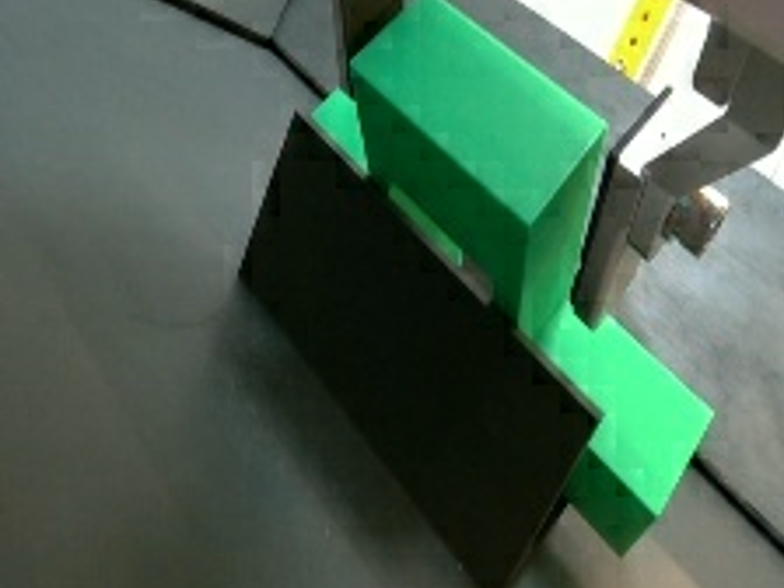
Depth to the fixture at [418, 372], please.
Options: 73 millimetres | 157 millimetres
157 millimetres
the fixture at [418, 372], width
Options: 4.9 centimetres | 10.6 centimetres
4.9 centimetres
